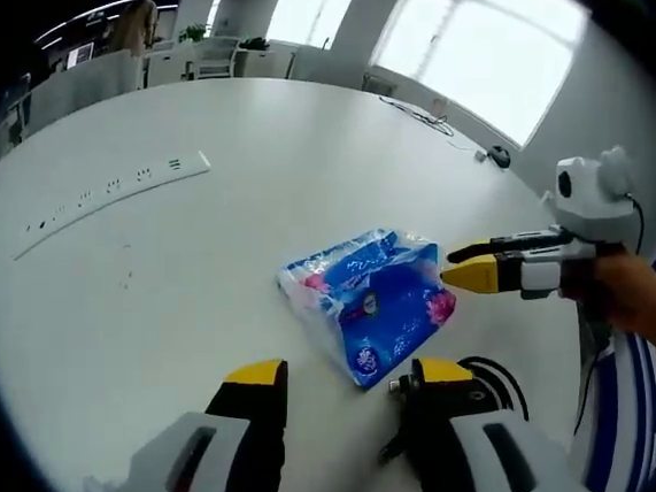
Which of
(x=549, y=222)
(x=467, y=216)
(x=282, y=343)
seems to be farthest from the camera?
(x=549, y=222)

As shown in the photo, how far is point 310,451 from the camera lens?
0.332 ft

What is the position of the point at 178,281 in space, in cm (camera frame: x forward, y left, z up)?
(15.2, 11.0, -2.4)

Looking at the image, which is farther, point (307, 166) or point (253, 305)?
point (307, 166)

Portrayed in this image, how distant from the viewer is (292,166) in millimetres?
301

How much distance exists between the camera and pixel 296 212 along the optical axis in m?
0.239

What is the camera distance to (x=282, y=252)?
0.653 feet

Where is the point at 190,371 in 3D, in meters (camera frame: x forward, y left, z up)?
(0.114, 0.085, -0.074)

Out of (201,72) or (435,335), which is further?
(201,72)

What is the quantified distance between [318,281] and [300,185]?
0.441 feet

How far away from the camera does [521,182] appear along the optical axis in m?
1.018

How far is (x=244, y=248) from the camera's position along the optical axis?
190mm

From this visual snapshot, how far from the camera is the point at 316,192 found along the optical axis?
0.274m

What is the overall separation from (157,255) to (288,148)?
241 mm

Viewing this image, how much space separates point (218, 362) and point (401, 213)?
262 mm

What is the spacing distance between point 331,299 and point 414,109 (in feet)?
4.794

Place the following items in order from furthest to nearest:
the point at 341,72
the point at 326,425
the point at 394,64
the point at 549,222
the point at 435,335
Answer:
1. the point at 394,64
2. the point at 341,72
3. the point at 549,222
4. the point at 435,335
5. the point at 326,425

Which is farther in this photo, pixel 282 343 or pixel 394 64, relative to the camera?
pixel 394 64

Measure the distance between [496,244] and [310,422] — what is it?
213 mm

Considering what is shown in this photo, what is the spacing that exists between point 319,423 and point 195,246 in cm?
15.8

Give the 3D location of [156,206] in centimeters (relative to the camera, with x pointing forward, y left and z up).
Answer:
(19.0, 16.7, 4.0)

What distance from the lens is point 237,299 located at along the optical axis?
15.8 centimetres

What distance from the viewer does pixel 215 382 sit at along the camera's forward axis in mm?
116
